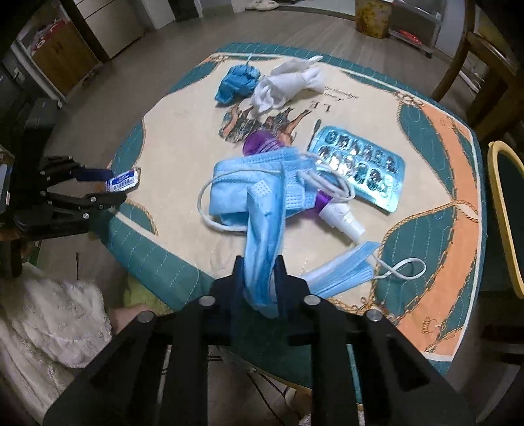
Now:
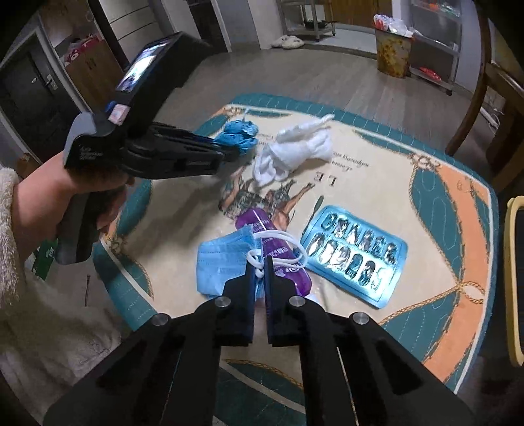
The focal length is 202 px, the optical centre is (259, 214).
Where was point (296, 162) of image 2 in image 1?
[293, 91]
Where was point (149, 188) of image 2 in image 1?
[141, 132]
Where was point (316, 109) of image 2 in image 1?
[303, 53]
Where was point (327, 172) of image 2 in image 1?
[321, 101]
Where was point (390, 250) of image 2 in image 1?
[389, 163]
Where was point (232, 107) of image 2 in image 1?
[219, 55]
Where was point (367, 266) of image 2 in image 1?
[372, 174]
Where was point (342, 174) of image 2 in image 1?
[335, 103]
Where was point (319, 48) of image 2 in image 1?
[295, 9]
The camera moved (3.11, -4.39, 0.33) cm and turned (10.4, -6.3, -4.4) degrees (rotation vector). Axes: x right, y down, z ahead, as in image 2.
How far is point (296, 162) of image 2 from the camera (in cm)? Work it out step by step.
Same point in image 1: (293, 91)
Lens distortion: too large to triangulate
Depth: about 21.1 cm
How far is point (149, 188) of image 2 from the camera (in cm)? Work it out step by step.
Same point in image 1: (141, 132)
Lens distortion: too large to triangulate
Depth: about 26.9 cm
